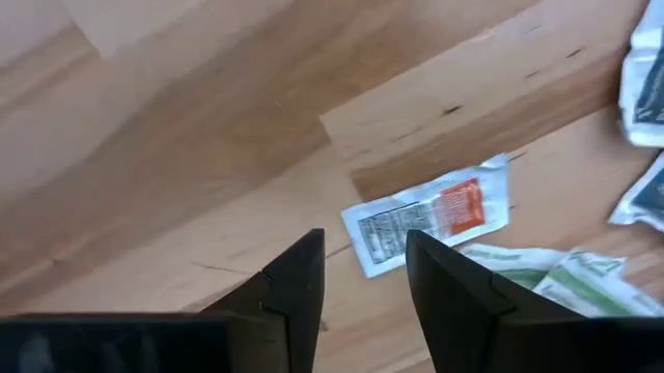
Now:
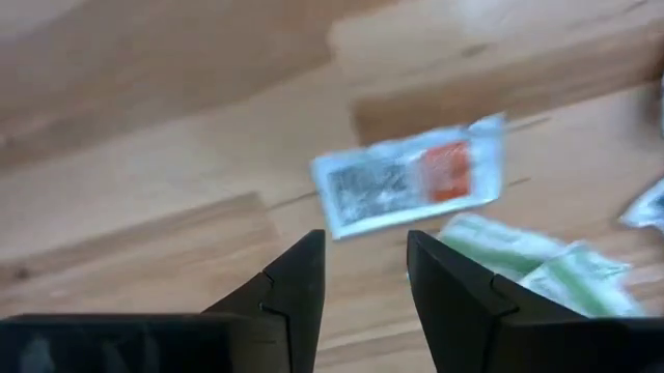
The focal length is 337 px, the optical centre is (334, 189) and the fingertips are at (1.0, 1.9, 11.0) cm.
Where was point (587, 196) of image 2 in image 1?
[576, 207]
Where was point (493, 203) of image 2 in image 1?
[505, 228]
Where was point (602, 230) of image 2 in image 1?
[595, 233]
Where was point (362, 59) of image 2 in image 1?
[353, 137]
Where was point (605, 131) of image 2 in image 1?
[579, 151]
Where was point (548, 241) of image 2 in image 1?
[550, 252]
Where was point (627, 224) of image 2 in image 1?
[616, 223]
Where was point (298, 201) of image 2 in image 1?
[338, 253]
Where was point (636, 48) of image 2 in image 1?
[588, 82]
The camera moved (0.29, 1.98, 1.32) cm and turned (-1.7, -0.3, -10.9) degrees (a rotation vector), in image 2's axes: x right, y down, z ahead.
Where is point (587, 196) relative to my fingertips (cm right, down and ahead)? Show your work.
Match in image 1: (576, 207)
Lens distortion: small
Without the rotation = (576, 207) rotated by (1.7, 0.3, 10.9) degrees = (571, 243)
Shift in y = 243 − 196 = 47 px
Pixels from centre = 243 − 189 = 54 px
Depth = (focal length × move down − pixels from centre × move ahead) ÷ shift = (337 × 1.98 − 54 × 1.32) ÷ 47 = (667.26 − 71.28) ÷ 47 = 595.98 ÷ 47 = 12.7 cm
Right of the camera ≈ 9.7 cm
Down from the camera ≈ 0.3 cm
Offset = (right, down, depth) − fingertips = (9.7, 0.3, 12.7) − (1.0, 1.9, 11.0) = (8.7, -1.6, 1.7) cm
Between the fingers? no
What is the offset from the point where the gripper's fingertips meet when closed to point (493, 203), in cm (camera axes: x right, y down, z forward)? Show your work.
Match in image 1: (505, 228)
Lens distortion: small
Without the rotation = (505, 228) rotated by (1.7, 0.3, 10.9) degrees = (497, 250)
Shift in y = 250 − 203 = 47 px
Pixels from centre = 250 − 189 = 61 px
Depth = (focal length × move down − pixels from centre × move ahead) ÷ shift = (337 × 1.98 − 61 × 1.32) ÷ 47 = (667.26 − 80.52) ÷ 47 = 586.74 ÷ 47 = 12.5 cm
Right of the camera = (x − centre x) × depth ÷ focal length = (493 − 334) × 12.5 ÷ 337 = 5.9 cm
Down from the camera = (y − centre y) × depth ÷ focal length = (203 − 189) × 12.5 ÷ 337 = 0.5 cm
Offset = (right, down, depth) − fingertips = (5.9, 0.5, 12.5) − (1.0, 1.9, 11.0) = (4.9, -1.4, 1.5) cm
Between the fingers? no
